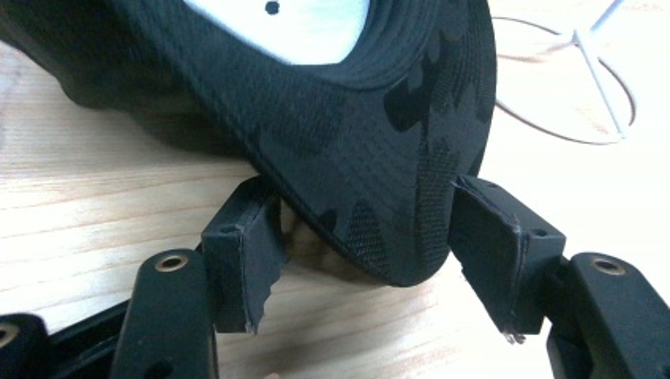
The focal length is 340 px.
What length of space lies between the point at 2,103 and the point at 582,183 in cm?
27.3

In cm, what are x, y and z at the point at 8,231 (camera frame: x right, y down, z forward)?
(-11.0, 1.4, 11.5)

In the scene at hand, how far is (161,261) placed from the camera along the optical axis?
0.224 ft

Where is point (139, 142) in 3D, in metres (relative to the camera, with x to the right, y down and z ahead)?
(-0.082, -0.020, 0.144)

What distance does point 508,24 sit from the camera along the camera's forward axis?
266mm

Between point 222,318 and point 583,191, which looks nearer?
point 222,318

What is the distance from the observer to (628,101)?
0.233 m

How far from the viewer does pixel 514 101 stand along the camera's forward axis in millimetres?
208

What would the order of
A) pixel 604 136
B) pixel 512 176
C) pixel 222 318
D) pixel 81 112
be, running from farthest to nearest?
pixel 604 136, pixel 512 176, pixel 81 112, pixel 222 318

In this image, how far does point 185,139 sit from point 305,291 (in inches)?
3.31

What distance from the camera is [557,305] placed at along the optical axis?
0.225ft

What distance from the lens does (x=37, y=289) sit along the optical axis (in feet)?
0.350

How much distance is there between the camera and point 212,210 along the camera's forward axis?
133 millimetres

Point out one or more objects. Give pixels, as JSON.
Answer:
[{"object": "camo-patterned brim", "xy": [356, 133]}]

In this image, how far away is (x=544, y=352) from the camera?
0.407ft

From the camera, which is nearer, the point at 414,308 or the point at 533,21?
the point at 414,308

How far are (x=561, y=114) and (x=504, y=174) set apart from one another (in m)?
0.078

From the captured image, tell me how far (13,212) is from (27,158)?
2.4 centimetres
